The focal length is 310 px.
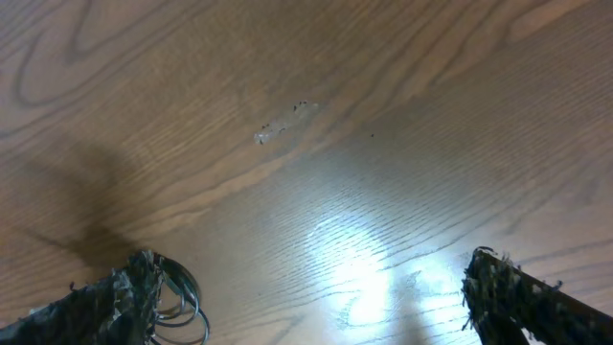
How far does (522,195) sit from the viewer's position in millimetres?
319

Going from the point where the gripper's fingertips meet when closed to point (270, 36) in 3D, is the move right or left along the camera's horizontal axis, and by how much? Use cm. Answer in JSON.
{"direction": "left", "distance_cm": 3.4}

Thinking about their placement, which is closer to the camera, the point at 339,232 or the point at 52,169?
the point at 339,232

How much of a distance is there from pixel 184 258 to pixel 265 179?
16.6 centimetres

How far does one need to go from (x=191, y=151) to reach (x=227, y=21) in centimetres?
15.3

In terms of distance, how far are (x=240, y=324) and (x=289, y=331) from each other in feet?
0.227

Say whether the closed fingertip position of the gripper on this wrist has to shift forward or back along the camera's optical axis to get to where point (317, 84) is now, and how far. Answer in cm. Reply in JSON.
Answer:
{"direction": "forward", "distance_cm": 23.2}

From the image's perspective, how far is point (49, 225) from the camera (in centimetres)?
44.4

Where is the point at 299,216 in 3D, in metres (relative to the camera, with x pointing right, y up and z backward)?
(-0.005, -0.053, -0.370)

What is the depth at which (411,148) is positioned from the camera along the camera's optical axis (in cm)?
32.7

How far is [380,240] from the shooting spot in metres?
0.360

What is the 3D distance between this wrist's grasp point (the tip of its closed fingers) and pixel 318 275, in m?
0.307

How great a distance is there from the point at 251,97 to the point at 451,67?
8.13 inches

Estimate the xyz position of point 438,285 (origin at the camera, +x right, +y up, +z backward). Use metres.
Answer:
(0.158, -0.133, -0.362)

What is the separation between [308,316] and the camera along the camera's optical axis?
1.331ft

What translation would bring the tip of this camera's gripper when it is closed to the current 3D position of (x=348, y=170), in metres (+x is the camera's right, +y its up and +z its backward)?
(0.049, 0.036, -0.250)

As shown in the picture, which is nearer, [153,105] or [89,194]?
[153,105]

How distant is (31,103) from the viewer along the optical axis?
1.295 ft

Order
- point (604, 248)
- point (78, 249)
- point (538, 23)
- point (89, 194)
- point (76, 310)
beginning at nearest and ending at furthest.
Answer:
point (76, 310)
point (538, 23)
point (604, 248)
point (89, 194)
point (78, 249)

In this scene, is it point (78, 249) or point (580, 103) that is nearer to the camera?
point (580, 103)

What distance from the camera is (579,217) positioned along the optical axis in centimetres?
31.5

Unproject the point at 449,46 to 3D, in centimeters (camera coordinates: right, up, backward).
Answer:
(14.0, 11.9, -29.6)

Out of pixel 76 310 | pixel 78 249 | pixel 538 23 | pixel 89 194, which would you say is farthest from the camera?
pixel 78 249

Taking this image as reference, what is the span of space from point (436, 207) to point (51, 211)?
512 millimetres

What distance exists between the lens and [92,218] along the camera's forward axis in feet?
1.400

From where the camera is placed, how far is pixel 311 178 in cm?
35.5

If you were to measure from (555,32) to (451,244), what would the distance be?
227mm
